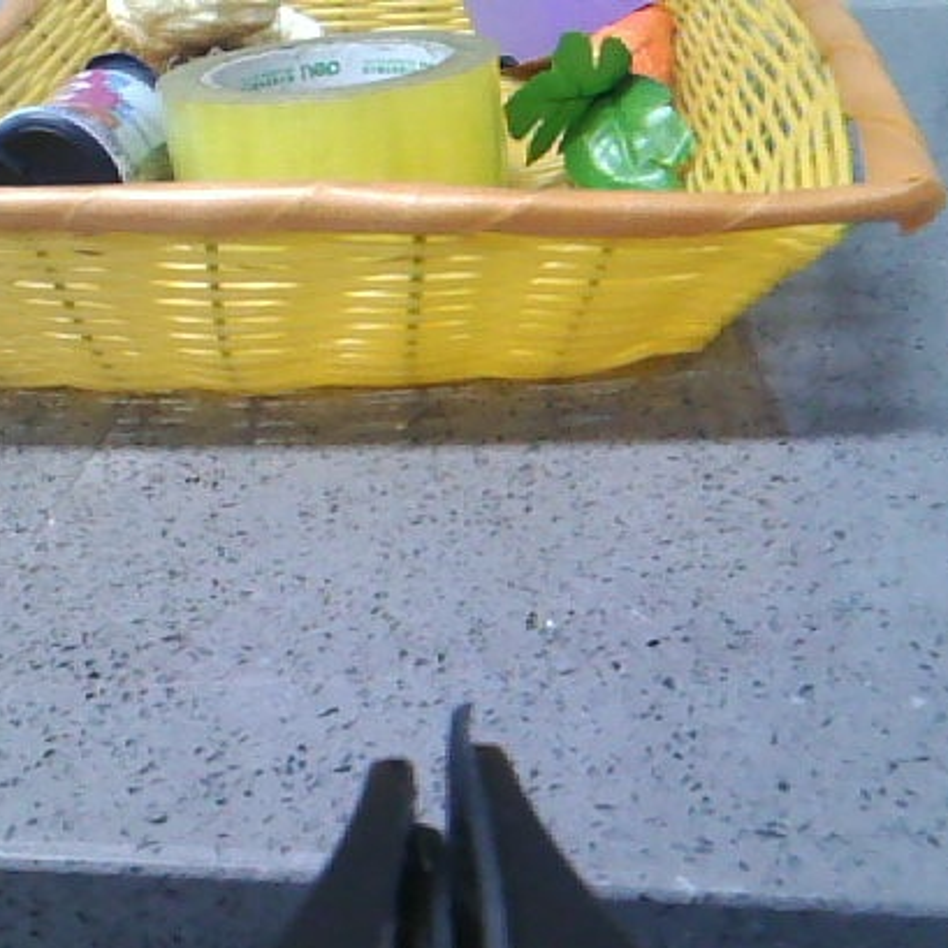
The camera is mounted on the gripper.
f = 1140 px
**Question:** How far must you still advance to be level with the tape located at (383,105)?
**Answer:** Estimated 255mm.

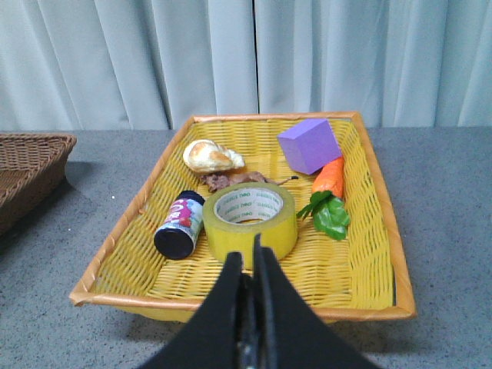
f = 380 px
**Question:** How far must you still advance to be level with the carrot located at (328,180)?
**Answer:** Estimated 367mm.

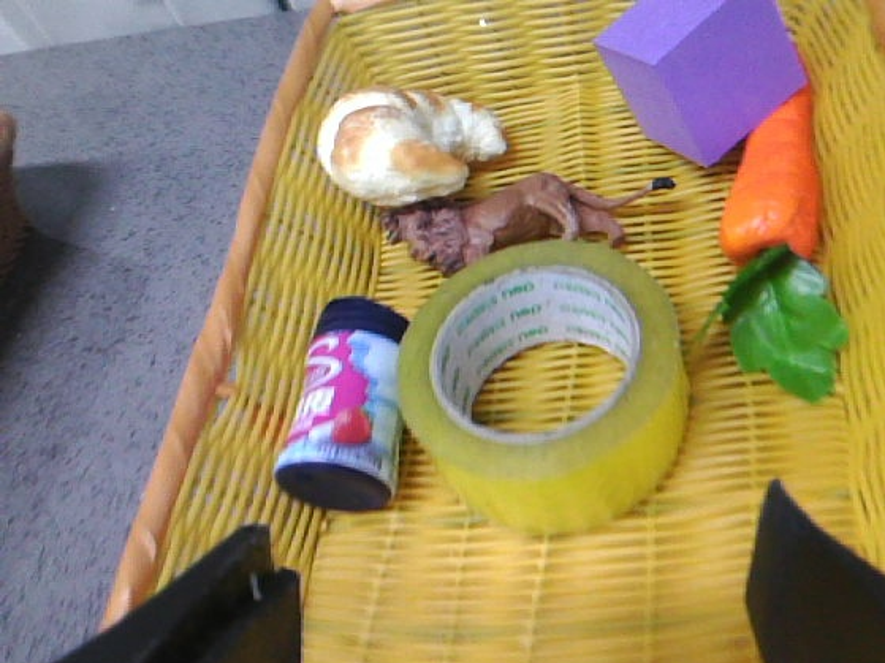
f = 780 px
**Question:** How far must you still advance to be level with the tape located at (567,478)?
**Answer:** Estimated 140mm.

